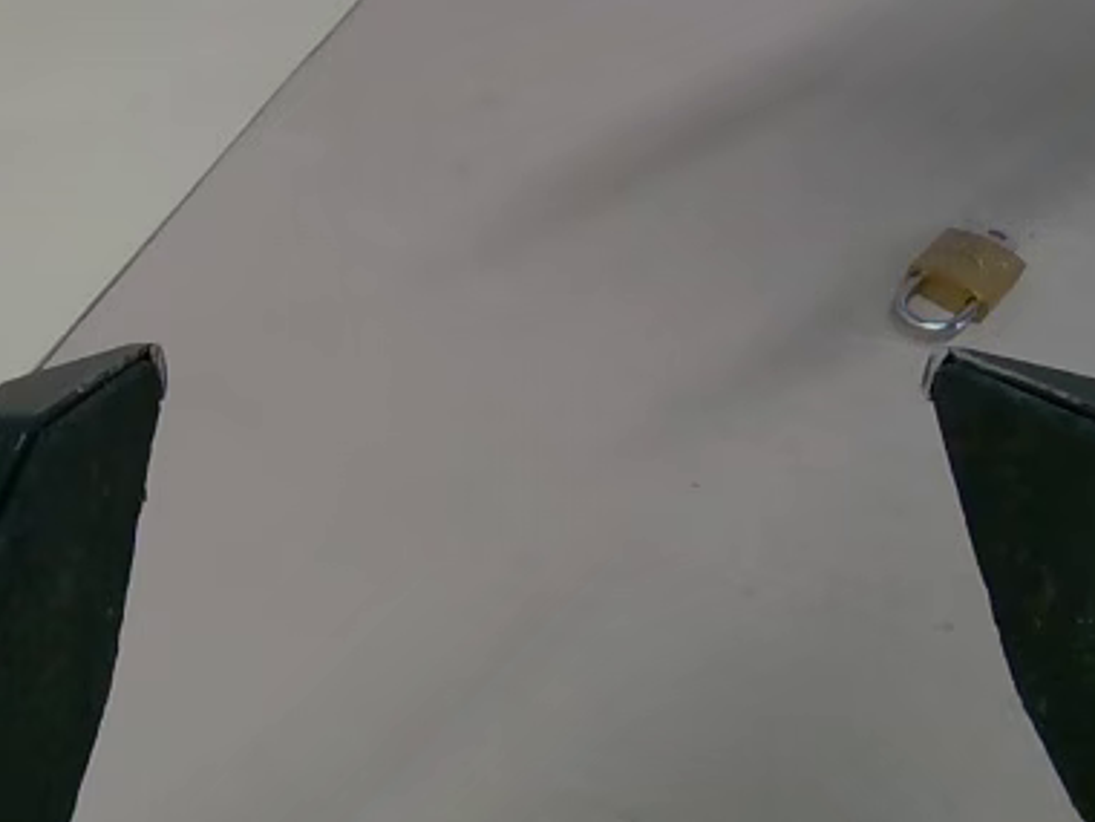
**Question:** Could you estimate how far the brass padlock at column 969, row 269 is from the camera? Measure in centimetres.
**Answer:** 29.6 centimetres

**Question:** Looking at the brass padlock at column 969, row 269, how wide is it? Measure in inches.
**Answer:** 0.9 inches

